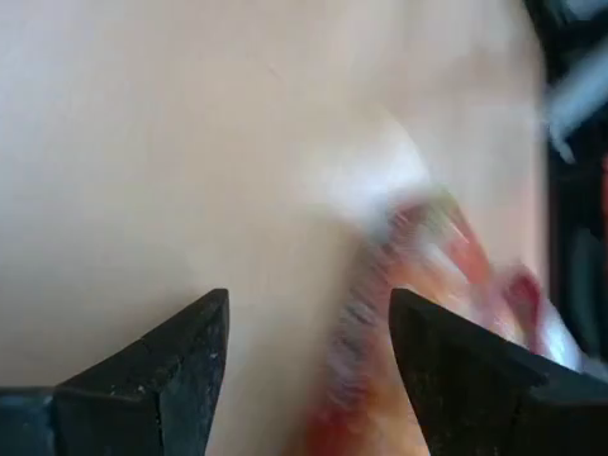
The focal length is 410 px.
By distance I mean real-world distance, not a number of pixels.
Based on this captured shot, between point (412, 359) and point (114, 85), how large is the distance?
0.326ft

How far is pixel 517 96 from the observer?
41.0 cm

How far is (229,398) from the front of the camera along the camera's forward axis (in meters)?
0.119

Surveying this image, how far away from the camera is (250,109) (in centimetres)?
14.0

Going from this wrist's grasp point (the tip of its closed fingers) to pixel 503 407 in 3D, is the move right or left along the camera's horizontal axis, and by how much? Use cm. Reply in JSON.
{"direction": "right", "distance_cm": 2.9}

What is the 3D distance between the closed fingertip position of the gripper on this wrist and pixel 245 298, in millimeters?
27

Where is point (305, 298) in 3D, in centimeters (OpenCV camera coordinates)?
(0.0, 2.6, 15.0)

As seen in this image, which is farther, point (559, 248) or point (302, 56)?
point (559, 248)

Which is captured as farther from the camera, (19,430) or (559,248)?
(559,248)

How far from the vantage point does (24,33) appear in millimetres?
88

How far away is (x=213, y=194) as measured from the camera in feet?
0.405

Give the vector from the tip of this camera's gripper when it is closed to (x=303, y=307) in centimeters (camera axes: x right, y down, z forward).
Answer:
(-0.1, 0.8, 3.8)

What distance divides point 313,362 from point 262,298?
0.034 m

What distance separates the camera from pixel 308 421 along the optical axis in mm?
142

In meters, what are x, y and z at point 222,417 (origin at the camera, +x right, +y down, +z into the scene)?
(-0.024, 0.055, 0.116)

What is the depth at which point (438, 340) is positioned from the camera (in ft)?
0.268

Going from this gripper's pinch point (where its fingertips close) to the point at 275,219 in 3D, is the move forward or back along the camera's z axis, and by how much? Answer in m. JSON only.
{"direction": "forward", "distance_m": 0.033}

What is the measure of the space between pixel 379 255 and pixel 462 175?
126mm

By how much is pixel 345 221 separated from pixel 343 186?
0.048 feet

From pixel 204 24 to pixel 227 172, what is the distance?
0.157 ft

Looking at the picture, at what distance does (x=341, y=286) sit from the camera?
0.545 ft

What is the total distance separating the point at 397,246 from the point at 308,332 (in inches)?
2.20

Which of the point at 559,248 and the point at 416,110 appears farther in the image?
the point at 559,248

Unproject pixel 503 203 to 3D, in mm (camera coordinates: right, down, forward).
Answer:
(155, -19, 334)

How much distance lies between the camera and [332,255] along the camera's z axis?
0.540ft

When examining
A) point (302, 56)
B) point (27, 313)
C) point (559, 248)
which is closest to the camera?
point (27, 313)

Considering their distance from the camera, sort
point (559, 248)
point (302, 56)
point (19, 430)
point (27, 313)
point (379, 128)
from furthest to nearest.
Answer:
point (559, 248), point (379, 128), point (302, 56), point (27, 313), point (19, 430)
